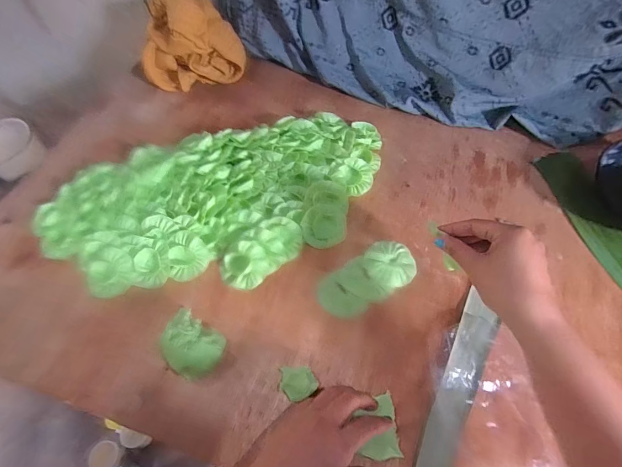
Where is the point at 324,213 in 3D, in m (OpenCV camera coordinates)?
(0.020, -0.030, 0.525)

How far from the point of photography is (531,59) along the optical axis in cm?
59.8

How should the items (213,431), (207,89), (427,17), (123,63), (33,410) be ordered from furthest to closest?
(33,410) > (123,63) > (207,89) > (427,17) > (213,431)

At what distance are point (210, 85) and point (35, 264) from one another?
476 mm

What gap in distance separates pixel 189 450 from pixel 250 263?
9.21 inches

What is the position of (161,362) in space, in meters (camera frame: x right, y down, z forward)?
(-0.190, 0.164, 0.432)

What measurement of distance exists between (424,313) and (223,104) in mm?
562

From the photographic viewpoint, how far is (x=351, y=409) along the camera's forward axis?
1.156 feet

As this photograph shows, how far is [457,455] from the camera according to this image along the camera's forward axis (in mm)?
382

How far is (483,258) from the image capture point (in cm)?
34.8

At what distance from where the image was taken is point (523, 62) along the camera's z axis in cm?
60.5

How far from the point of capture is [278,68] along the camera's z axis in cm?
74.8

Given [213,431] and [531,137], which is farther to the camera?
[531,137]

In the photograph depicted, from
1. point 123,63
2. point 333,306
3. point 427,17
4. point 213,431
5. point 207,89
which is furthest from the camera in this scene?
point 123,63

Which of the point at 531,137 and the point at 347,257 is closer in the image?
the point at 347,257

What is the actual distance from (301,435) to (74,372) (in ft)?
0.980

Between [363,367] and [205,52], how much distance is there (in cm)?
64.1

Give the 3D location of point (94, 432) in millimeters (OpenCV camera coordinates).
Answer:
(-654, 600, 1012)

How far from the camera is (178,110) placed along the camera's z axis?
708 mm

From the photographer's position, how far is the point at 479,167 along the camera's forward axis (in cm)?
59.3

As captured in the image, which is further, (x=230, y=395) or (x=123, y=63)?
(x=123, y=63)

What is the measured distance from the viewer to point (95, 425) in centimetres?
101.9

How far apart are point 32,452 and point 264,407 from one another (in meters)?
1.053
